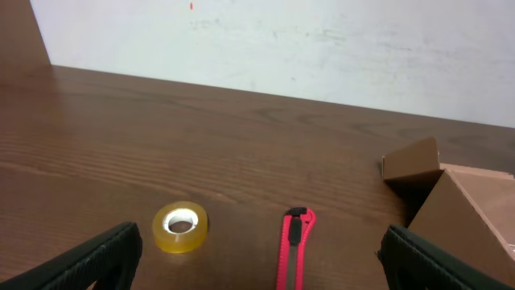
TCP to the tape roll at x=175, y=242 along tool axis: 118 mm
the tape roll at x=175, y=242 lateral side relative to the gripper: left
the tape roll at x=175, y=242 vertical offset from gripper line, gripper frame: 128 mm down
